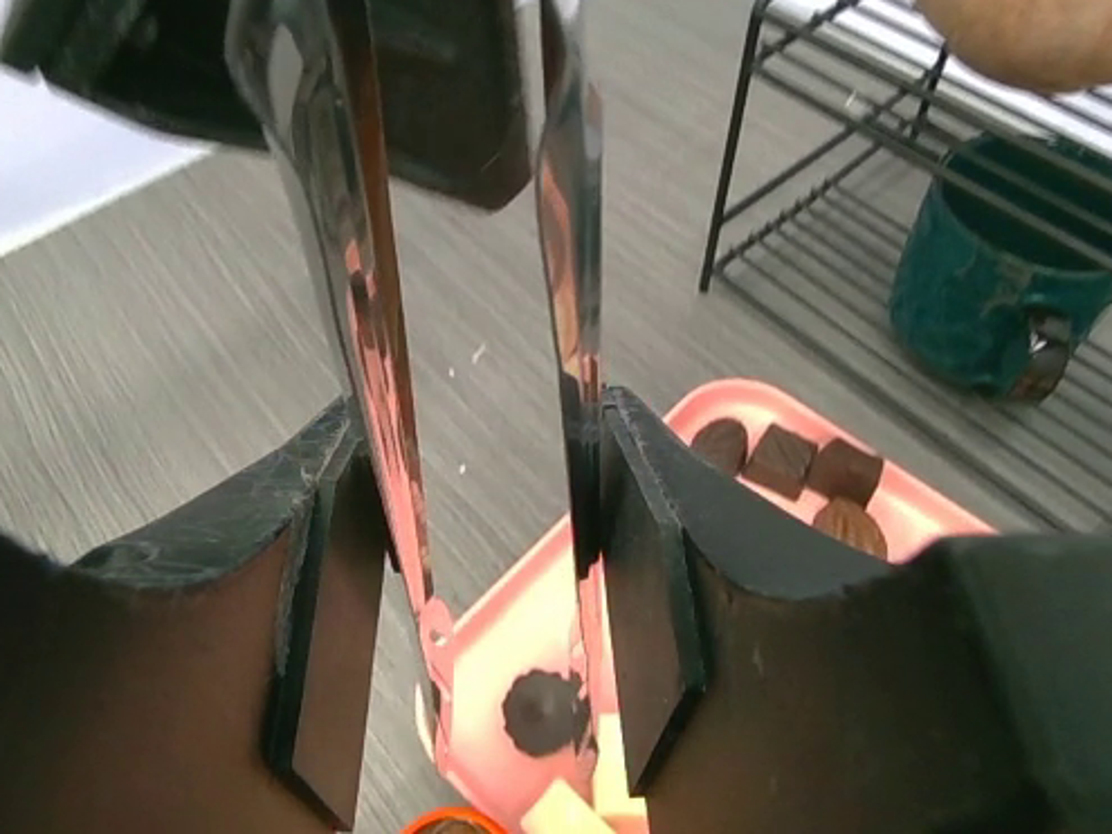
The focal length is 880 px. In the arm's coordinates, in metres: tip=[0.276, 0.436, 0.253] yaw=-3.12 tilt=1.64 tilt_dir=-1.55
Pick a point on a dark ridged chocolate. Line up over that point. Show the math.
Dark ridged chocolate: at (542, 706)
Where the gripper would land: (531, 791)
Offset right in the image ≈ 0.005 m
Offset up in the image ≈ 0.022 m
Image right, in the arm's axes = (cos(yaw), sin(yaw)) = (cos(-3.12), sin(-3.12)) = (-1.000, -0.022)
Image up, in the arm's axes = (-sin(yaw), cos(yaw)) = (0.022, -1.000)
Move = offset right * image right + offset up * image up = 0.005 * (-1.000, -0.022) + 0.022 * (0.022, -1.000) = (-0.005, -0.022) m
Goal = tip + move = (0.276, 0.436) + (-0.005, -0.022) = (0.271, 0.414) m
Length of the move = sqrt((-0.005)^2 + (-0.022)^2) = 0.023 m
Lined up already (within 0.02 m)? 0.023 >= 0.02, so no
